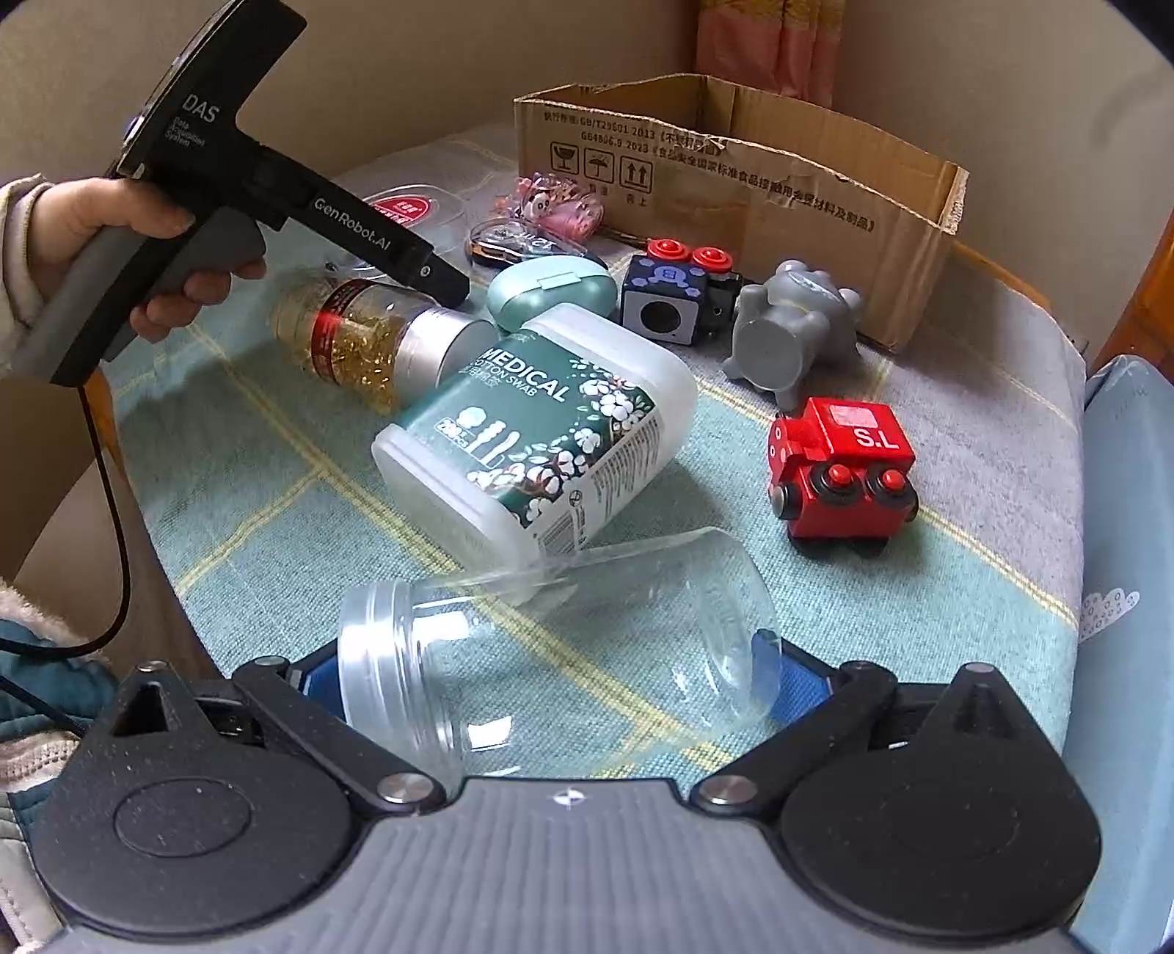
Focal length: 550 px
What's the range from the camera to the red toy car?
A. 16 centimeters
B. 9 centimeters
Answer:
A. 16 centimeters
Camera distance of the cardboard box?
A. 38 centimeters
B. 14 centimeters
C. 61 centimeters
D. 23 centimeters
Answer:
D. 23 centimeters
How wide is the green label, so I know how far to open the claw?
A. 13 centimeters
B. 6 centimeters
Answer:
B. 6 centimeters
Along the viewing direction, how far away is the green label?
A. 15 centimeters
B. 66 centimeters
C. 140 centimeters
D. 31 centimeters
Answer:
A. 15 centimeters
